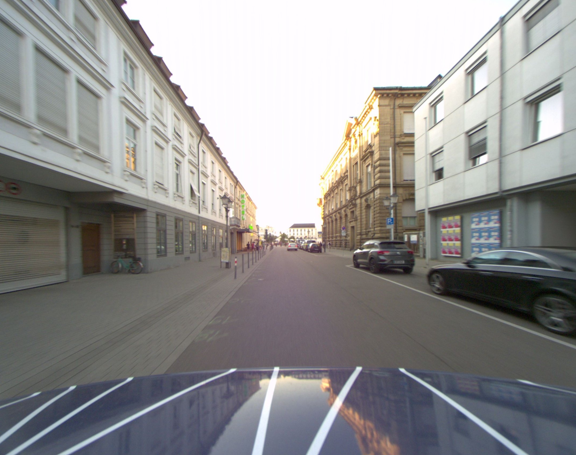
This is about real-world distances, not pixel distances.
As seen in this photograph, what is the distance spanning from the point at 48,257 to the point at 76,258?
122 cm

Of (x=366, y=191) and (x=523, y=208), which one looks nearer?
(x=523, y=208)

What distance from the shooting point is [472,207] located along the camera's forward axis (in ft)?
48.5

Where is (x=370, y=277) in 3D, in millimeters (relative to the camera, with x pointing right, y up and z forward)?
(3598, -2242, 10721)

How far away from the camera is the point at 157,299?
23.6ft

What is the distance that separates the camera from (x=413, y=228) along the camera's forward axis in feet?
87.3

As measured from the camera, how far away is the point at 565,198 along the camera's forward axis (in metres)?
11.1

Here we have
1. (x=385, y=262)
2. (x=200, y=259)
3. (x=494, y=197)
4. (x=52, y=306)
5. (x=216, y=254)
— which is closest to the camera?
(x=52, y=306)

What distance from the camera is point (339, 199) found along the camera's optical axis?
45434mm

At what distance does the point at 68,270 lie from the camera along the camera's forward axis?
9.40m

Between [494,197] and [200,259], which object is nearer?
[494,197]

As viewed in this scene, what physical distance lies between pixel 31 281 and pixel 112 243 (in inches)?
132

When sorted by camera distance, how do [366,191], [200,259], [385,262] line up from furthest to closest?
[366,191] > [200,259] > [385,262]

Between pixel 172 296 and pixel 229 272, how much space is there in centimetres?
630

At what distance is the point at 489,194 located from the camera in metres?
12.7

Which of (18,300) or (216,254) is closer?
(18,300)

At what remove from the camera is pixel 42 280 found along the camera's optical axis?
9.39m

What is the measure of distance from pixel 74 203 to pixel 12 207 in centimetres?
207

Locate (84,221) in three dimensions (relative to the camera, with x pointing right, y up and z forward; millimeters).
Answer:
(-9167, 255, 10579)

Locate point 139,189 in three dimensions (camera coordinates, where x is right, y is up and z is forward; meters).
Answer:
(-7.21, 1.83, 11.65)

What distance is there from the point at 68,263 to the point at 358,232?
98.3 feet

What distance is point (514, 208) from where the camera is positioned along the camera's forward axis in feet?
38.5

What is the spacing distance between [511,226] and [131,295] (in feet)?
52.8
